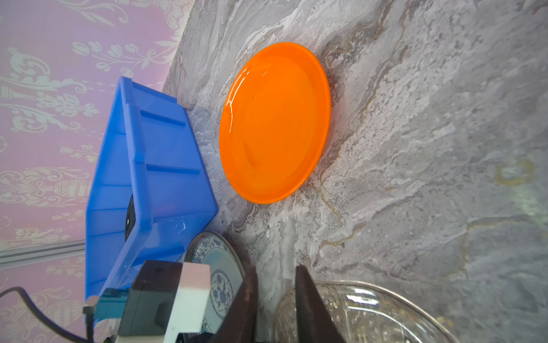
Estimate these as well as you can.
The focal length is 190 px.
The vertical direction in the image that takes the gripper away from the orange plate at (276, 111) is down.
If the blue plastic bin at (149, 165) were picked up and set down at the orange plate at (276, 111), it would have traveled across the image to the right.
Toward the blue-patterned plate at (210, 250), the blue plastic bin at (149, 165) must move in the image in this vertical direction: down.
Horizontal side of the fingertips where the blue-patterned plate at (210, 250) appears: left
